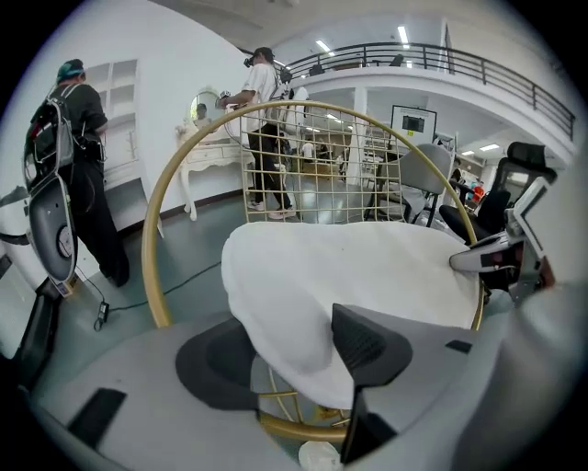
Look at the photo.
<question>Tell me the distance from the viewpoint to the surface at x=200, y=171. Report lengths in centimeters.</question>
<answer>145.4 cm</answer>
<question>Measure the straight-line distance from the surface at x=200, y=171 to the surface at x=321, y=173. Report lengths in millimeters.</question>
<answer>2811 mm</answer>
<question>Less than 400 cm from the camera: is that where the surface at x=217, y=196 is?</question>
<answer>yep</answer>
